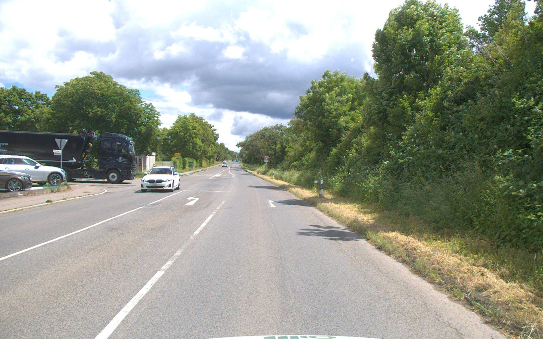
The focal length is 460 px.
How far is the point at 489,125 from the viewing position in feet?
37.8

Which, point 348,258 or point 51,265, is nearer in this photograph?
point 51,265

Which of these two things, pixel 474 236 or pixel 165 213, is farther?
pixel 165 213

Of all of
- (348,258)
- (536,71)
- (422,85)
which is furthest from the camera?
(422,85)

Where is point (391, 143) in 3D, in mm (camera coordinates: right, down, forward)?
(4773, -931, 18868)

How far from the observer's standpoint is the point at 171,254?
7729mm

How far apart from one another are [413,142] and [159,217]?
8390mm

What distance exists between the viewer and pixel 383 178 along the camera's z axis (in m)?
17.6

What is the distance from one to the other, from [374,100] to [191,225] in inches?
536

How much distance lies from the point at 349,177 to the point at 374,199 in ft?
17.7

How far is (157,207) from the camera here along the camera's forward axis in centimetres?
1640

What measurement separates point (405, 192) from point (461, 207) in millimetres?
4388

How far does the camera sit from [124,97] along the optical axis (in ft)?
149

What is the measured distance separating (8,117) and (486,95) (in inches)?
2659

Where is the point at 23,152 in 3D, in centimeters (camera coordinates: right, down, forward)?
(-1868, -103, 3381)

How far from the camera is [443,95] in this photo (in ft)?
49.9

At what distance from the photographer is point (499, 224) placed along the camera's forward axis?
8635mm

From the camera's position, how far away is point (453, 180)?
38.8ft

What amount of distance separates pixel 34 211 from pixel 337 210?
987 centimetres

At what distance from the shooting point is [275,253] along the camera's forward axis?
8.05 meters

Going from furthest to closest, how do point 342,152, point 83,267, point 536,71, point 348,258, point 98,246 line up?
point 342,152, point 536,71, point 98,246, point 348,258, point 83,267

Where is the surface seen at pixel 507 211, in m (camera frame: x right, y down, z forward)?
(4.13, 0.76, 8.14)

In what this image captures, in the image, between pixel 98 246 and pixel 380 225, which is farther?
pixel 380 225
